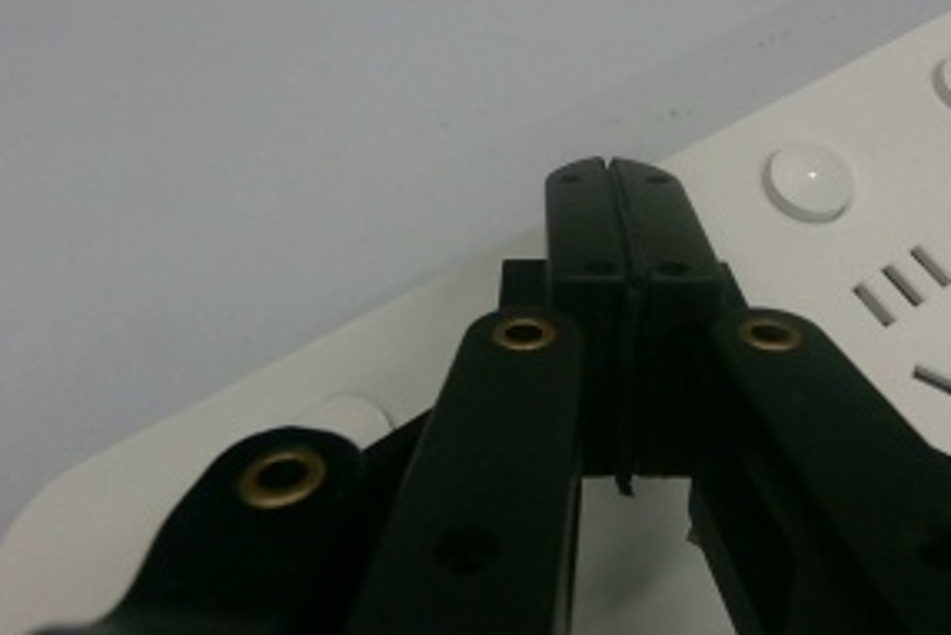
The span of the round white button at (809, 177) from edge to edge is 16 mm.
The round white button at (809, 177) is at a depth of 122 mm.
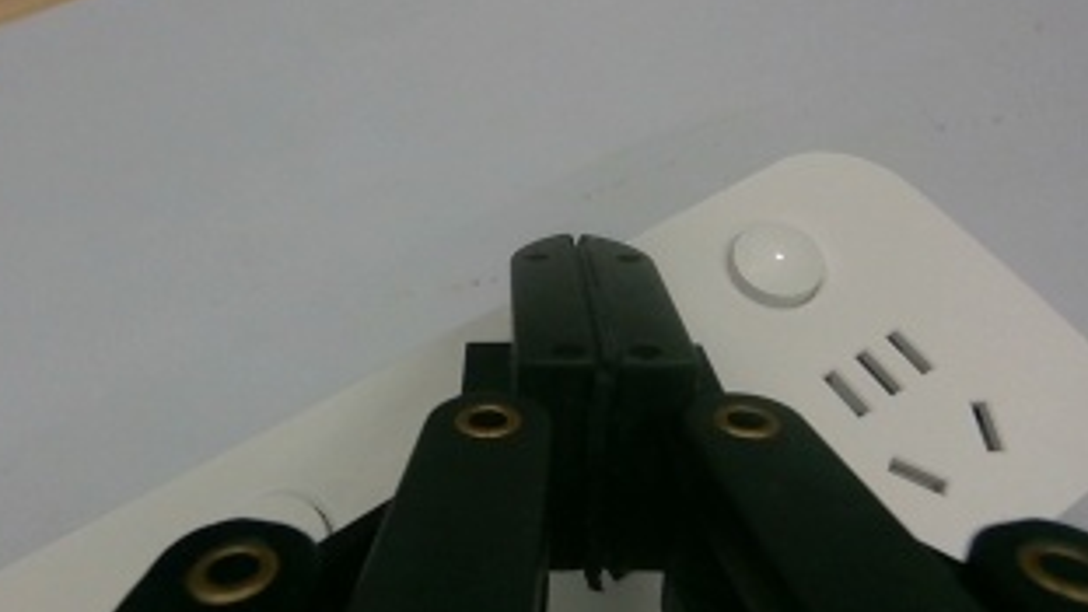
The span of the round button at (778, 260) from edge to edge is 15 mm.
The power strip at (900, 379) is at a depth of 112 mm.
